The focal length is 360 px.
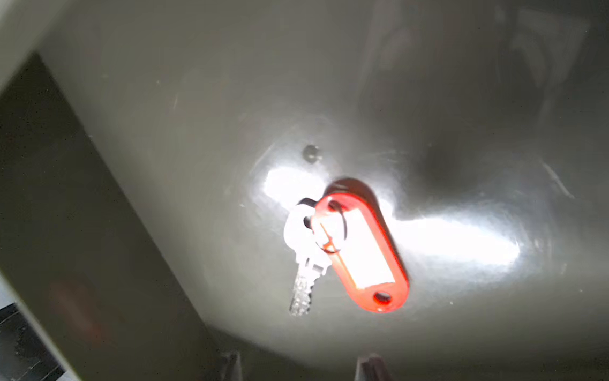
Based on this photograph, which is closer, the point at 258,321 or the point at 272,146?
the point at 272,146

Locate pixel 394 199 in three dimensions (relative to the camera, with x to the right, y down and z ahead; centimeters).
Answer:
(2.9, 0.3, 11.8)

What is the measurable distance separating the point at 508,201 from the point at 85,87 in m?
0.159

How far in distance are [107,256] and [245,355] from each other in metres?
0.080

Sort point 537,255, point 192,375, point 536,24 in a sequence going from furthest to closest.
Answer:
point 192,375 → point 537,255 → point 536,24

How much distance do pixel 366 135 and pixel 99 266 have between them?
114 millimetres

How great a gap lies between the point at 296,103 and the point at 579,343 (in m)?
0.116

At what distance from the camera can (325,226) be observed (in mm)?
130

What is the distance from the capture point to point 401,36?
95 mm

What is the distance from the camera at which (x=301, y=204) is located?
0.426 ft

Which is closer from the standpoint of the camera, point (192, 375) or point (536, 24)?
point (536, 24)

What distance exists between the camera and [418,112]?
0.337ft

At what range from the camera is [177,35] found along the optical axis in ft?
0.391

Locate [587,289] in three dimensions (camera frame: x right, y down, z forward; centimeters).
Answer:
(8.4, 2.7, 10.9)

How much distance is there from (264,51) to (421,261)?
0.083 metres

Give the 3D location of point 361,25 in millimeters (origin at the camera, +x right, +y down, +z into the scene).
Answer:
(16, -43, 97)

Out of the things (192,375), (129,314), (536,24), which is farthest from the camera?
(192,375)

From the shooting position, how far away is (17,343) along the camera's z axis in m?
0.355

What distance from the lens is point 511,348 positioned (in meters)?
0.128

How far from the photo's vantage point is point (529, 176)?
100 millimetres

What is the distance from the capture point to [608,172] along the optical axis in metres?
0.093

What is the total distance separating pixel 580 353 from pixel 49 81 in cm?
21.5

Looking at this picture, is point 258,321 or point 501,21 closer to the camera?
point 501,21
